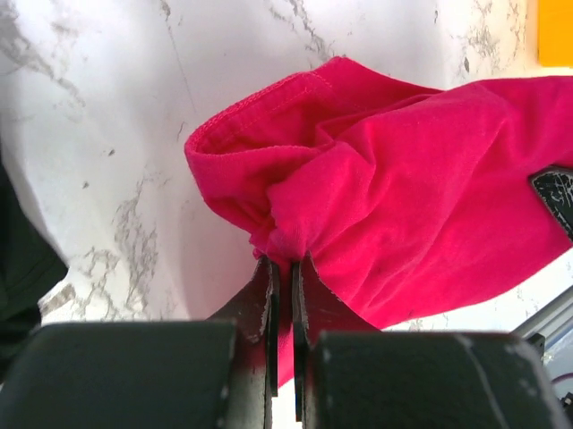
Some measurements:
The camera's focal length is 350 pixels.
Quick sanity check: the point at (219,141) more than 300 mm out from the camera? No.
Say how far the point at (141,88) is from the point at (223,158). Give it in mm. About 109 mm.
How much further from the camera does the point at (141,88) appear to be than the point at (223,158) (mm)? About 74 mm.
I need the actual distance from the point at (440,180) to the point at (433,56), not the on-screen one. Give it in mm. About 180 mm.
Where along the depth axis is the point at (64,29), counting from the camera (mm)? About 170 mm.
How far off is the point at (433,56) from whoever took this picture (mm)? About 282 mm.
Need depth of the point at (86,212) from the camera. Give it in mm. About 196 mm.
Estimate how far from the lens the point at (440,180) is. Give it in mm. About 152 mm.
